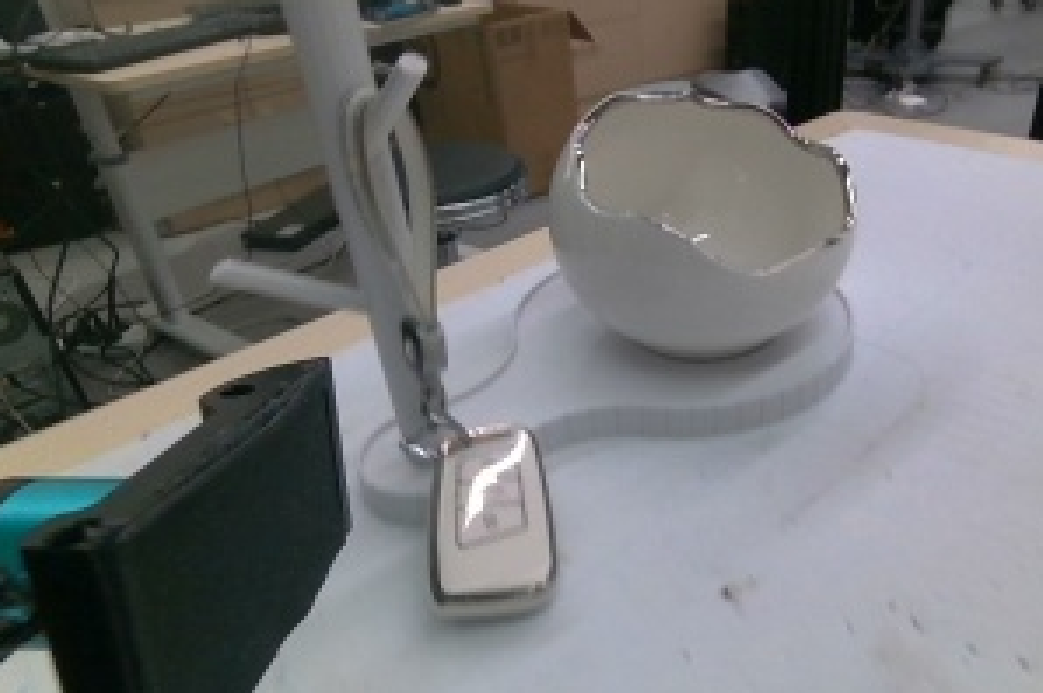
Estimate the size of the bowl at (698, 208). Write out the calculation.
Real size ≈ 12.4 cm
Edge pixels: (550, 195), (844, 258)
Size in the image = √((844 − 550)² + (258 − 195)²) = 301 px
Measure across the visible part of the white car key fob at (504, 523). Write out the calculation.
Real size ≈ 4.1 cm
Edge pixels: (432, 523), (551, 523)
Size in the image = 551 − 432 = 119 px
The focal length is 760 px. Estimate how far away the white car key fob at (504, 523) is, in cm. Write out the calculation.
Distance = focal length × real size ÷ size in the image = 760 × 4.1 ÷ 119 = 26.2 cm
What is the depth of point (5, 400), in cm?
136.5
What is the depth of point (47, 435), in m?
0.375
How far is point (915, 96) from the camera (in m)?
3.378
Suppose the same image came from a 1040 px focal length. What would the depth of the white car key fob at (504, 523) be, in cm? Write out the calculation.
Distance = focal length × real size ÷ size in the image = 1040 × 4.1 ÷ 119 = 35.8 cm
